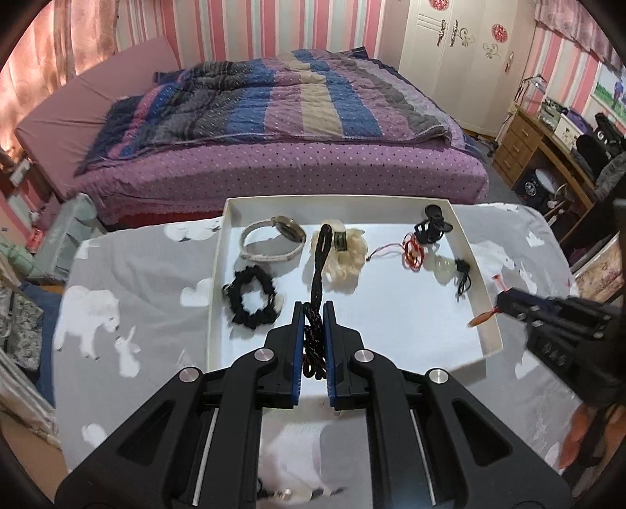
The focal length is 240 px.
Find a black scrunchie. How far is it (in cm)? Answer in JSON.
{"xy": [266, 315], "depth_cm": 24.0}
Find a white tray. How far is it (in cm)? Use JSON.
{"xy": [411, 318], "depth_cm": 25.9}
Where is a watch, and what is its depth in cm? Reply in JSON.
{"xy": [288, 227], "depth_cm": 27.5}
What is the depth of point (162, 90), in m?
1.00
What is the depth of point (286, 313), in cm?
25.7
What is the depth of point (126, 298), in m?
0.24
